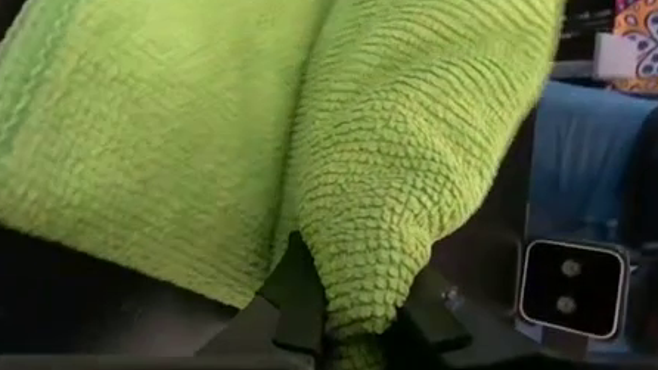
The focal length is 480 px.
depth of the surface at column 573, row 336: 243 mm
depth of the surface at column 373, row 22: 111 mm
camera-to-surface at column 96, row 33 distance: 88 mm
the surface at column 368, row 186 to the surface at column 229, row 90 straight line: 44 mm
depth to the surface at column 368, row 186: 93 mm
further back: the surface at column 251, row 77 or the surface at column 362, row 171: the surface at column 251, row 77
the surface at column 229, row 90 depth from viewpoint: 113 mm
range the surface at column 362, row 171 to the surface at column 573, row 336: 201 mm
